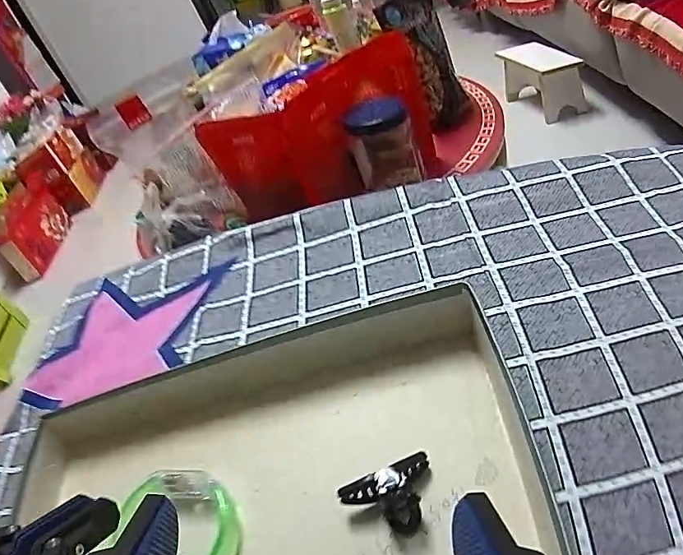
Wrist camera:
Of the two, the spot at <486, 30> and the spot at <131, 511>, the farther is the spot at <486, 30>.
The spot at <506, 225> appears at a camera distance of 0.3 m.
From the lens, the spot at <69, 199> is about 2.3 m away.
